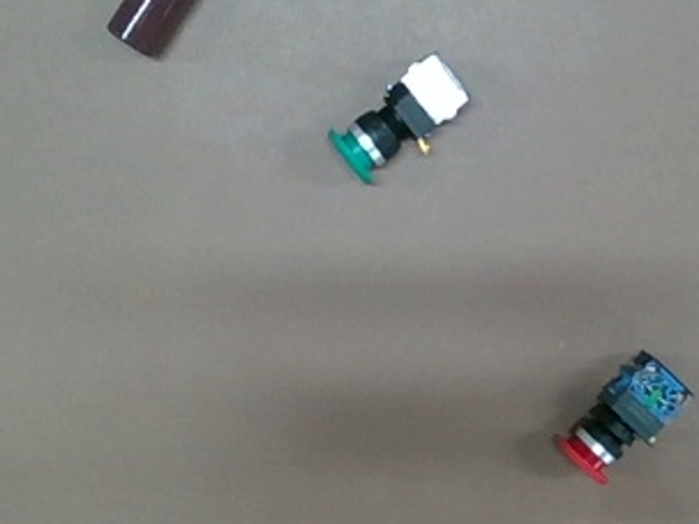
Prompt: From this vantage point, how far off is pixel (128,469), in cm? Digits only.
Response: 56.5

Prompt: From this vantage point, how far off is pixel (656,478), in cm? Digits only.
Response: 54.9

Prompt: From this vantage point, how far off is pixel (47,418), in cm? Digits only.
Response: 56.2

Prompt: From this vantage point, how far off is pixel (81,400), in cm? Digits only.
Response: 56.0

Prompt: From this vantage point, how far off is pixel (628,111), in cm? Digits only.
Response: 51.7

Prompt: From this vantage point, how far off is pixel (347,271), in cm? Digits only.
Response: 54.0

